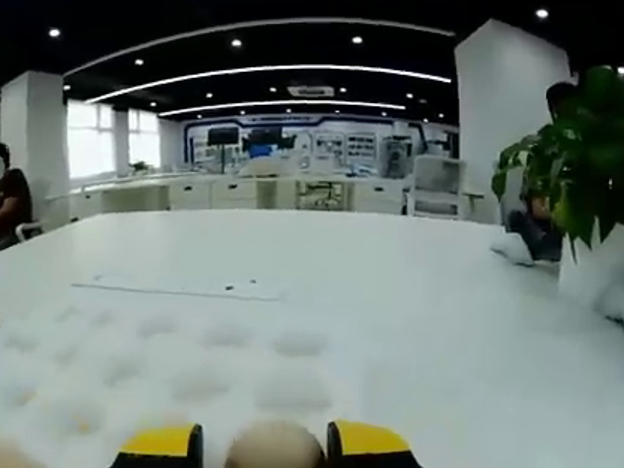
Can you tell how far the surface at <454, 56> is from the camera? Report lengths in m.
3.87
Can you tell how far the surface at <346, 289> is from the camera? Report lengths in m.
0.37
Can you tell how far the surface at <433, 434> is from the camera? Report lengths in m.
0.15
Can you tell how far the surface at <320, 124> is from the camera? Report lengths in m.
5.90
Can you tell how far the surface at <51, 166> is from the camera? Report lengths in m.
3.24
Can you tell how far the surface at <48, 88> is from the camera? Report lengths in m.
2.92
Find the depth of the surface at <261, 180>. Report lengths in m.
2.59
